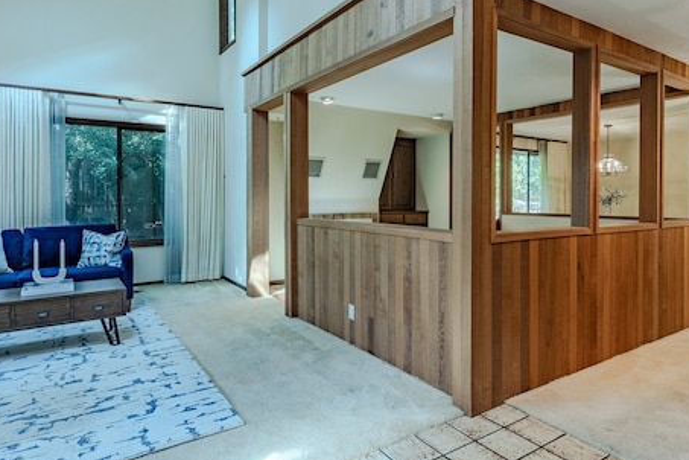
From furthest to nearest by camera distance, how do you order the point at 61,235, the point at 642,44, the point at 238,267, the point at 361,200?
1. the point at 361,200
2. the point at 238,267
3. the point at 61,235
4. the point at 642,44

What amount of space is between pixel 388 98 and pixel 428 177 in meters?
3.14

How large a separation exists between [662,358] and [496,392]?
154 cm

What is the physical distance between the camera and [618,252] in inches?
124

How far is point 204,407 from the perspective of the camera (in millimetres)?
2688

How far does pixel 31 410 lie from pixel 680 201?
9912 millimetres

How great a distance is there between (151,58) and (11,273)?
303 centimetres

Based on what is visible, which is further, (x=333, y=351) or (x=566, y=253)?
(x=333, y=351)

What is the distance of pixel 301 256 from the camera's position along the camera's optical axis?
447 centimetres

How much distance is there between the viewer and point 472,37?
229cm

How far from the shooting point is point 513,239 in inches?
101

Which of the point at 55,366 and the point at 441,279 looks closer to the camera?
the point at 441,279

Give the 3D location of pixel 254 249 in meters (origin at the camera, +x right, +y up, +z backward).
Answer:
(-1.03, -0.21, -5.40)

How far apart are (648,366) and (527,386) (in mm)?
1040

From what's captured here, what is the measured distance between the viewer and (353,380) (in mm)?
3016

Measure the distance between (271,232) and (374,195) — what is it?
1.84 m

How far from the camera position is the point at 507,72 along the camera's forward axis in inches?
161

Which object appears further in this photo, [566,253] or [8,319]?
[8,319]

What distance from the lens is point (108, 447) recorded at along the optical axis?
2305 mm

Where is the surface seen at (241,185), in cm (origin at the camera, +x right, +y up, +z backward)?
(-128, 58, -575)

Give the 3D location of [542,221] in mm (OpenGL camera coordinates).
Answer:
(2599, 117, -5824)

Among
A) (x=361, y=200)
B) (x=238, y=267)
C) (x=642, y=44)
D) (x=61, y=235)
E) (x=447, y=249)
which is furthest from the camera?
(x=361, y=200)

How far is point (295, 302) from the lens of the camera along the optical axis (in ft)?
15.1
